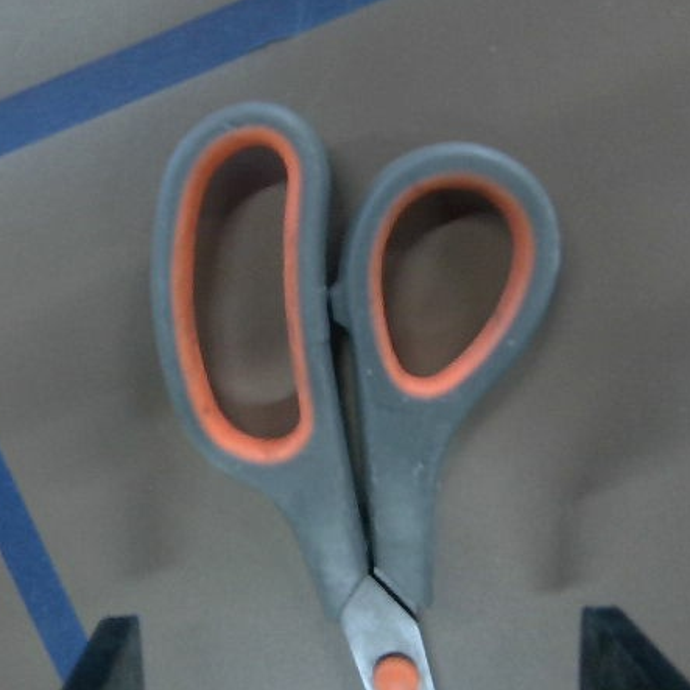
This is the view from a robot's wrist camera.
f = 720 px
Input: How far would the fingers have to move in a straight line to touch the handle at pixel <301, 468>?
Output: ~4.3 cm
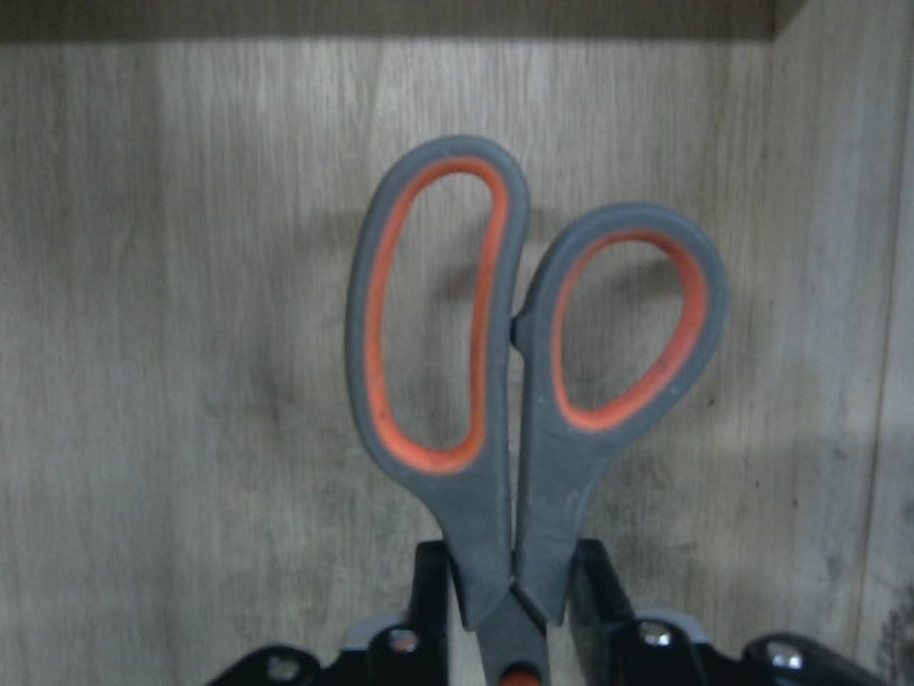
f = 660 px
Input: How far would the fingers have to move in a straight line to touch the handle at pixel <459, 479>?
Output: ~4.1 cm
